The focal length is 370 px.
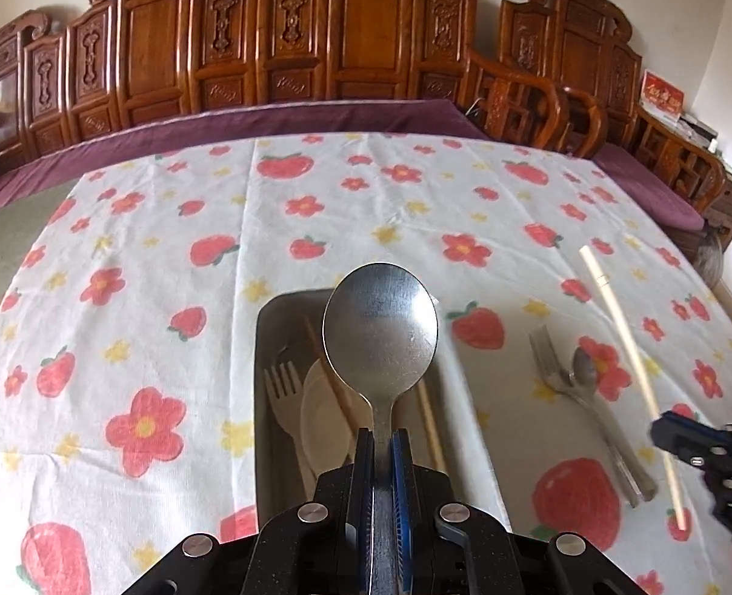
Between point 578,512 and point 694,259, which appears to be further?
point 694,259

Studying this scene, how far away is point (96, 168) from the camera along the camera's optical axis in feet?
2.518

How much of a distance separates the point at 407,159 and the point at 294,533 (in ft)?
1.771

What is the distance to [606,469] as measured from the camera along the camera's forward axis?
0.221 meters

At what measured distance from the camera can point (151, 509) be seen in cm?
18.4

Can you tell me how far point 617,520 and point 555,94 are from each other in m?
0.809

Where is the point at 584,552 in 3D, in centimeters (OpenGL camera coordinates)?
(4.4, -5.0, -5.2)

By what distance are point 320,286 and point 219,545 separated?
277 millimetres

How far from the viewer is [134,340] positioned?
0.908 feet

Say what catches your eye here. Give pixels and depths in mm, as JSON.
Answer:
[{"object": "pale fork", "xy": [282, 395], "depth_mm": 235}, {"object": "steel spoon", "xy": [380, 329], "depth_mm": 140}, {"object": "pale spoon", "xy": [322, 413], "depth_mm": 220}]

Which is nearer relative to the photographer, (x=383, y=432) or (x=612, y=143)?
(x=383, y=432)

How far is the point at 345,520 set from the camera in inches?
2.95

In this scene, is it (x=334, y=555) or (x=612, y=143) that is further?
(x=612, y=143)

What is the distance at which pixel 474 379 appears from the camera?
0.900 ft

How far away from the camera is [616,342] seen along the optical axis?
0.315 metres

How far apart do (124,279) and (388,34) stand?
1113mm

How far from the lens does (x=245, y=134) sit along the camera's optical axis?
2.812 ft

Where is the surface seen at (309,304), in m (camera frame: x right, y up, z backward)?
(-0.039, -0.004, -0.254)
